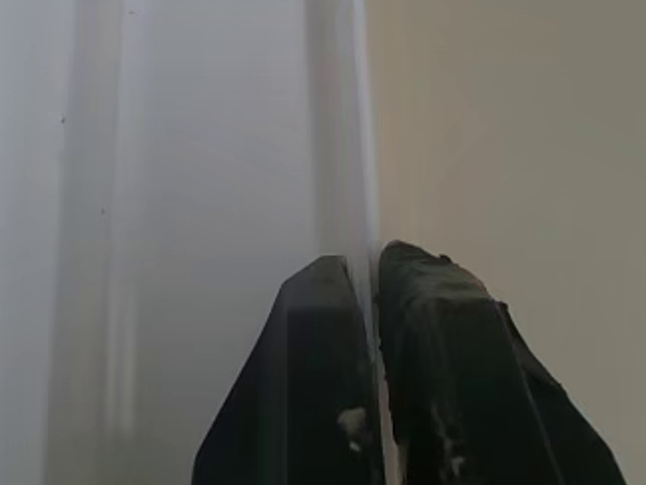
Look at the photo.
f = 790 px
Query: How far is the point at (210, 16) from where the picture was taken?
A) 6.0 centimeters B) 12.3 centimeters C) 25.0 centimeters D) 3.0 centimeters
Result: B
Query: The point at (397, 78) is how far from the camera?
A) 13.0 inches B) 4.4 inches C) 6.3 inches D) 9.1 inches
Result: B
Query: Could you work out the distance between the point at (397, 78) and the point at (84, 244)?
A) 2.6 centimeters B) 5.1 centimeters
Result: B
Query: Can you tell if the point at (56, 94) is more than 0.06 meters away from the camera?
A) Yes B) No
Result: A
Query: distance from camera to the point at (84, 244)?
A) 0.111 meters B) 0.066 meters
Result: A
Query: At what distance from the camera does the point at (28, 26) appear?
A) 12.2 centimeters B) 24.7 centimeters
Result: A
